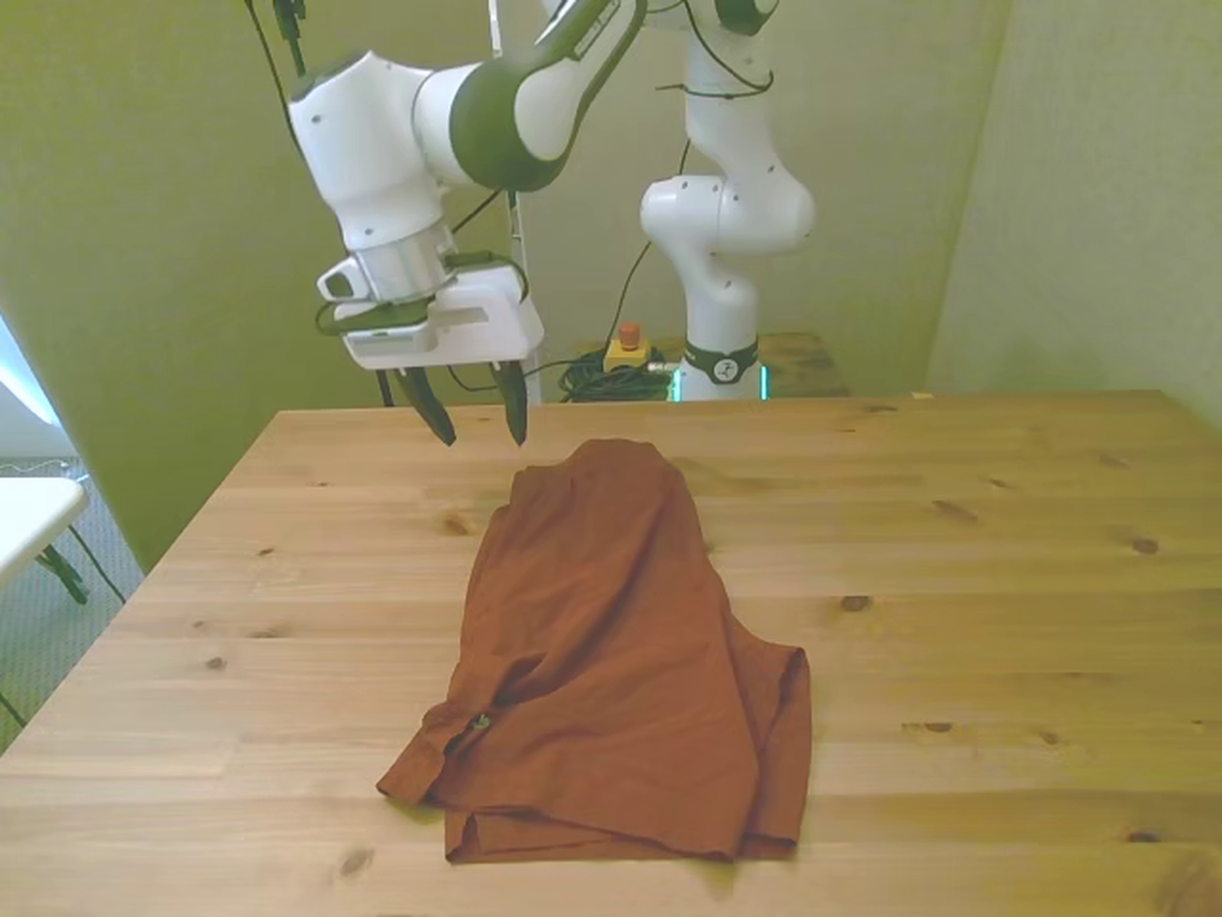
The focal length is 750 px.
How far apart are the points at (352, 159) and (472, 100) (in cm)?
10.3
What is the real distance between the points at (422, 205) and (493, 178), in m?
0.07
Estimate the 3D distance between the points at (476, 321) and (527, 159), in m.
0.15
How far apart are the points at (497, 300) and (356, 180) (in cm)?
14.0
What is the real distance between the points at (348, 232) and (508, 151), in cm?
15.2
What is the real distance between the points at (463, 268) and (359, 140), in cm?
12.4
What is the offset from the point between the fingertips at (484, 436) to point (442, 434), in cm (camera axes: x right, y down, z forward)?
-4.4, -0.2, 0.3
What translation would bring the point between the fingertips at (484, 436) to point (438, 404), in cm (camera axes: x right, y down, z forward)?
-4.6, -3.3, -0.5
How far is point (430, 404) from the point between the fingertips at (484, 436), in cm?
6.2
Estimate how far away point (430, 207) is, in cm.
63.1
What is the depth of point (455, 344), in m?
0.68
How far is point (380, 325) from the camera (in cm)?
70.1
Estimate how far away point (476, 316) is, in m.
0.66
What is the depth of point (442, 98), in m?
0.59
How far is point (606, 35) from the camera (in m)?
0.63
